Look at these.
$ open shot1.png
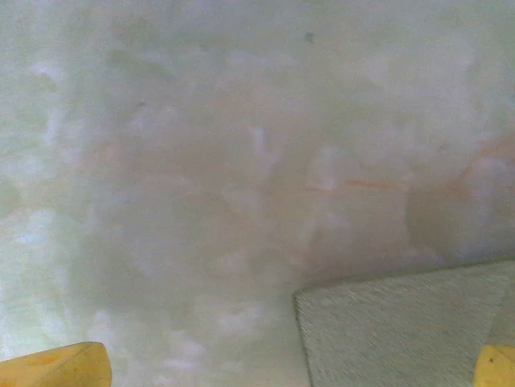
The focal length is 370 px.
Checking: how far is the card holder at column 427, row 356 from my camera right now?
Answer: about 10.3 centimeters
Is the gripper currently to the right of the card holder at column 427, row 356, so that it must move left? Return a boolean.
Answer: false
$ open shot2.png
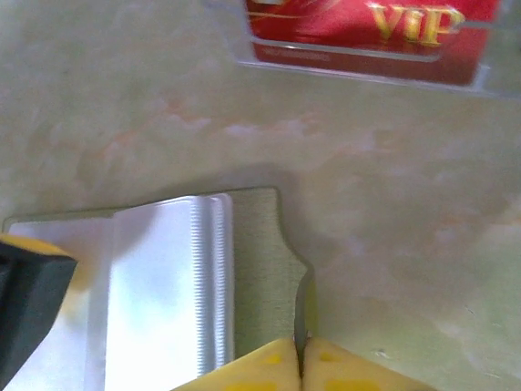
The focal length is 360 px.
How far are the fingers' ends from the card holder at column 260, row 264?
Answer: about 5.5 centimeters
